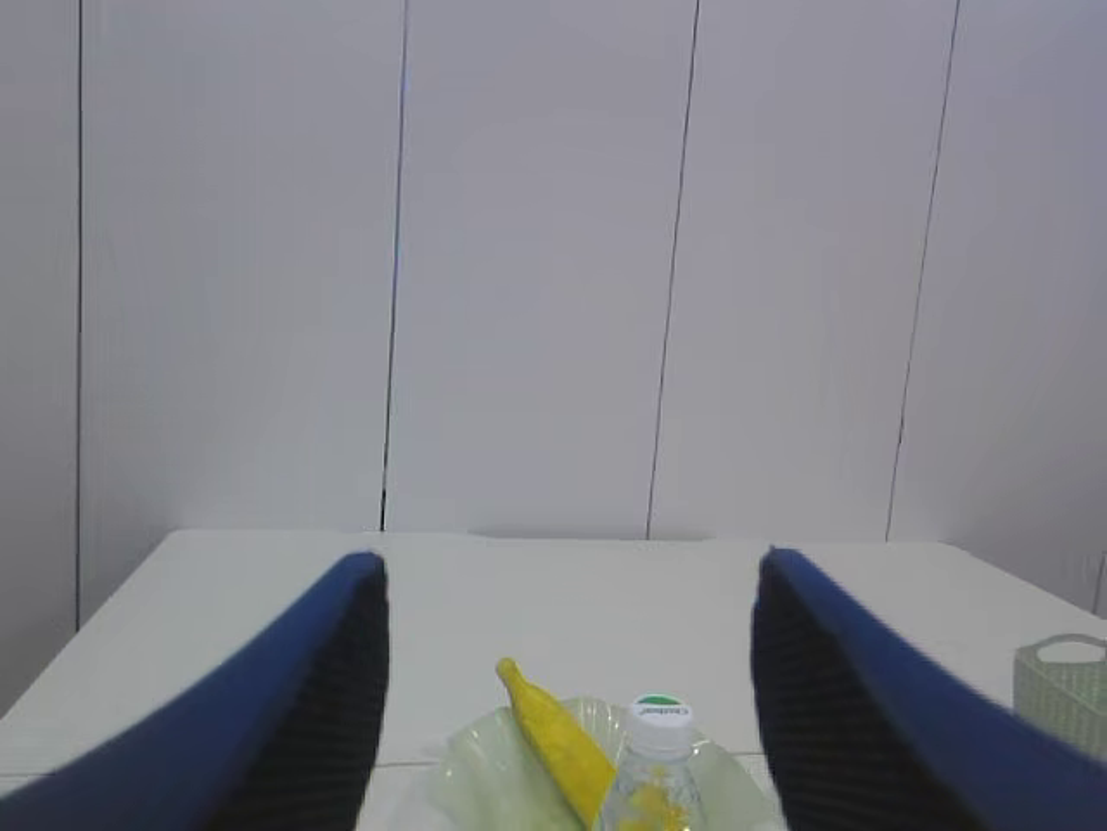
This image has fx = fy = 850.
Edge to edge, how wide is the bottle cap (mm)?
29 mm.
